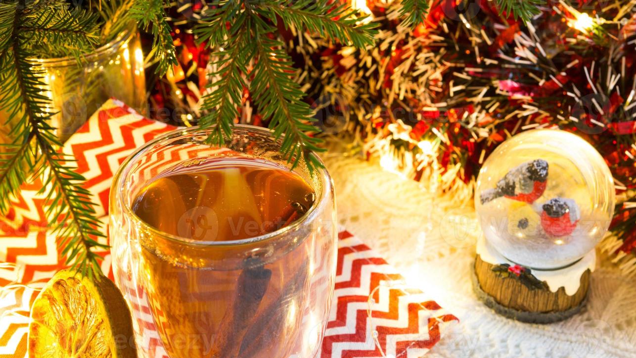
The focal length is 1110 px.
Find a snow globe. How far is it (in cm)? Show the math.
Position in the image: (540, 224)
Edge pixels: (524, 320), (556, 129)
Size in pixels = sqrt((556 - 524)**2 + (320 - 129)**2) = 194 px
Actual size ~ 8.4 cm
Distance from the camera = focal length * actual size / size in pixels = 1110 * 8.4 / 194 = 48.1 cm
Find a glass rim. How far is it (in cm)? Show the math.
Position in the image: (224, 243)
Edge pixels: (113, 179), (331, 195)
Size in pixels = sqrt((331 - 113)**2 + (195 - 179)**2) = 219 px
Actual size ~ 7.7 cm
Distance from the camera = focal length * actual size / size in pixels = 1110 * 7.7 / 219 = 39.0 cm
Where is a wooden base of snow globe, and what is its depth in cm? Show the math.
Position in the image: (530, 287)
Edge pixels: (473, 280), (587, 293)
Size in pixels = sqrt((587 - 473)**2 + (293 - 280)**2) = 115 px
Actual size ~ 5.2 cm
Distance from the camera = focal length * actual size / size in pixels = 1110 * 5.2 / 115 = 50.2 cm
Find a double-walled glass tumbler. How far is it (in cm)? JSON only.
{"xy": [223, 274], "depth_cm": 37.0}
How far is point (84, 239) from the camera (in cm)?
34.1
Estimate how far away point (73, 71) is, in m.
0.476
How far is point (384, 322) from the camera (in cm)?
48.8
